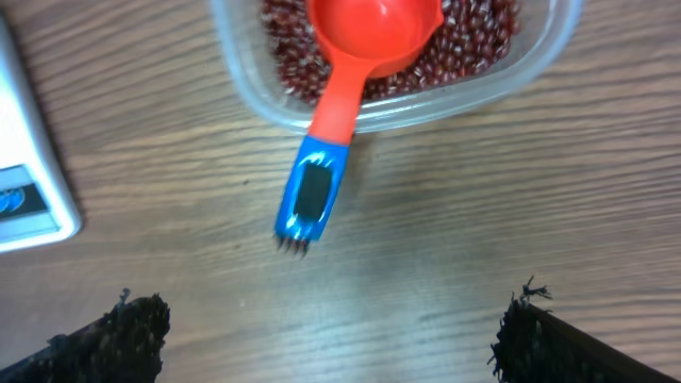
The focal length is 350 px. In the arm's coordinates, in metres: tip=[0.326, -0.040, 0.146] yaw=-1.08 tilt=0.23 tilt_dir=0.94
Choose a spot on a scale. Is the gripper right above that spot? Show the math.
Scale: pixel (38, 213)
Going straight down, the gripper lands at: (361, 192)
Error right in the image: about -0.246 m
Error up in the image: about -0.021 m
Image right, in the arm's axes = (cos(yaw), sin(yaw)) = (cos(-1.08), sin(-1.08)) = (0.471, -0.882)
Image up, in the arm's axes = (-sin(yaw), cos(yaw)) = (0.882, 0.471)
Move = error right * image right + error up * image up = -0.246 * (0.471, -0.882) + (-0.021) * (0.882, 0.471) = (-0.134, 0.207) m
Goal = tip + move = (0.326, -0.040) + (-0.134, 0.207) = (0.192, 0.167) m
Distance to move = sqrt((-0.134)^2 + 0.207^2) = 0.247 m
Lined up (within 0.02 m)? 0.247 >= 0.02, so no
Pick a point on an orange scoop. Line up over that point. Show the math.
Orange scoop: pixel (372, 32)
Going straight down, the gripper lands at: (361, 192)
Error right in the image: about 0.005 m
Error up in the image: about 0.099 m
Image right, in the arm's axes = (cos(yaw), sin(yaw)) = (cos(-1.08), sin(-1.08)) = (0.471, -0.882)
Image up, in the arm's axes = (-sin(yaw), cos(yaw)) = (0.882, 0.471)
Move = error right * image right + error up * image up = 0.005 * (0.471, -0.882) + 0.099 * (0.882, 0.471) = (0.090, 0.042) m
Goal = tip + move = (0.326, -0.040) + (0.090, 0.042) = (0.416, 0.002) m
Distance to move = sqrt(0.090^2 + 0.042^2) = 0.099 m
Already lined up (within 0.02 m)? 0.099 >= 0.02, so no
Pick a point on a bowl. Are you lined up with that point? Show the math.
Bowl: pixel (549, 16)
Going straight down, the gripper lands at: (361, 192)
Error right in the image: about 0.084 m
Error up in the image: about 0.097 m
Image right, in the arm's axes = (cos(yaw), sin(yaw)) = (cos(-1.08), sin(-1.08)) = (0.471, -0.882)
Image up, in the arm's axes = (-sin(yaw), cos(yaw)) = (0.882, 0.471)
Move = error right * image right + error up * image up = 0.084 * (0.471, -0.882) + 0.097 * (0.882, 0.471) = (0.125, -0.028) m
Goal = tip + move = (0.326, -0.040) + (0.125, -0.028) = (0.451, -0.068) m
Distance to move = sqrt(0.125^2 + (-0.028)^2) = 0.128 m
Lined up (within 0.02 m)? 0.128 >= 0.02, so no
